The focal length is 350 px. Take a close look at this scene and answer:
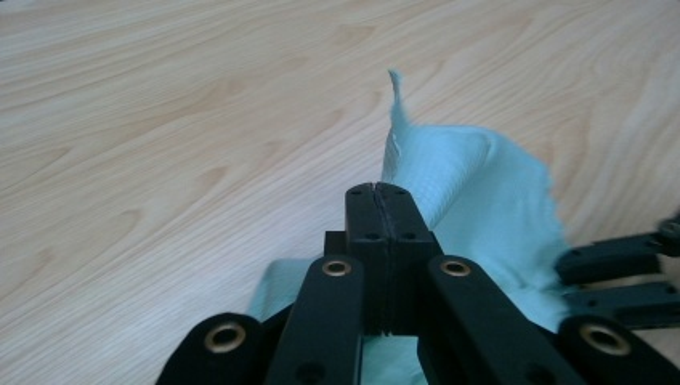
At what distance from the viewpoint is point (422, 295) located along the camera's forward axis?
7.6 cm

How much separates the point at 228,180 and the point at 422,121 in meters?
0.13

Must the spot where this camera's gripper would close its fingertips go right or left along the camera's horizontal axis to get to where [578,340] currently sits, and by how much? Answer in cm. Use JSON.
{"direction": "right", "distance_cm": 2.8}

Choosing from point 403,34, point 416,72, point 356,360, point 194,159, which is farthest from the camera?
point 403,34

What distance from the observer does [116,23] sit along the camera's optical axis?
10.41 inches

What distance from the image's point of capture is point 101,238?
17.3 cm

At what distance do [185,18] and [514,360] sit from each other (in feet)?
1.02

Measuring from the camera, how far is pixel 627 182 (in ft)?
0.70

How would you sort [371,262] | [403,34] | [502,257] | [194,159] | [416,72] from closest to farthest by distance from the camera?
[371,262]
[502,257]
[194,159]
[416,72]
[403,34]

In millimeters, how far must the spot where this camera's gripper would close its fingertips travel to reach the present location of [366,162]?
100

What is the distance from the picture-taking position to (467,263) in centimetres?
7.5

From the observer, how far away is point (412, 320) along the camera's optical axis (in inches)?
3.18

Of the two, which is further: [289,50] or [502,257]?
[289,50]

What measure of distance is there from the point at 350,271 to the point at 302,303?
0.53 inches

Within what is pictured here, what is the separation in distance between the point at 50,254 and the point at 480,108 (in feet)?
0.87

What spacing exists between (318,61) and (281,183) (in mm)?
110

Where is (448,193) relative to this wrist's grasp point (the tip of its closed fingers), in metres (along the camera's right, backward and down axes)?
(0.047, -0.070, -0.006)

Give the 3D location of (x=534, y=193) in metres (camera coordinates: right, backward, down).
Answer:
(0.114, -0.200, 0.001)

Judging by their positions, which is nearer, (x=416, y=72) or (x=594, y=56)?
(x=416, y=72)

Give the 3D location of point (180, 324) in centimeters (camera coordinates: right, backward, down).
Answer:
(-7.1, -15.5, 6.0)

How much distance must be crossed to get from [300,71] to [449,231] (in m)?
0.15

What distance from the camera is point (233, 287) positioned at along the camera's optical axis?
0.542ft

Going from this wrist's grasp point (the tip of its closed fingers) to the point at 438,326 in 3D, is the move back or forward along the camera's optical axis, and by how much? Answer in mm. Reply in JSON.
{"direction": "back", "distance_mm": 45}

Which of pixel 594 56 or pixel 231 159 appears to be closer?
pixel 231 159

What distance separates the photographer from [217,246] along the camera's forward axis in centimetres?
17.5

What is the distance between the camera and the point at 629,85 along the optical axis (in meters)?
0.27

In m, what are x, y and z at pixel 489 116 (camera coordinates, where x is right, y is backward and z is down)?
(0.104, -0.237, -0.052)
